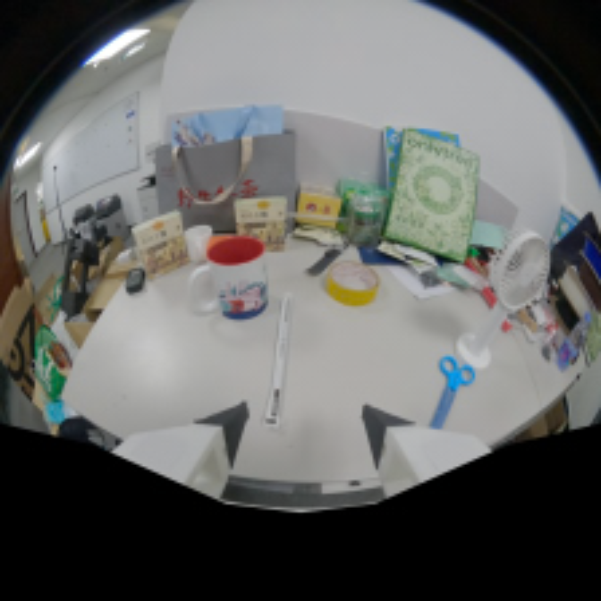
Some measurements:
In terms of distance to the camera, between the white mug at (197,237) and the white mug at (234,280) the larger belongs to the white mug at (197,237).
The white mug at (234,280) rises 90 mm from the work surface.
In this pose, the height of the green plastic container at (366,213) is 111 mm.
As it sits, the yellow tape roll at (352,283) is 31 mm tall.
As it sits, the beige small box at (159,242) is 105 mm tall.
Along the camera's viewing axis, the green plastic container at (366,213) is 451 mm out.
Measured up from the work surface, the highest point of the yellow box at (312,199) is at 106 mm.
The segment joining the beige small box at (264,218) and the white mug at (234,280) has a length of 190 mm.
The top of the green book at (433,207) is 274 mm above the work surface.
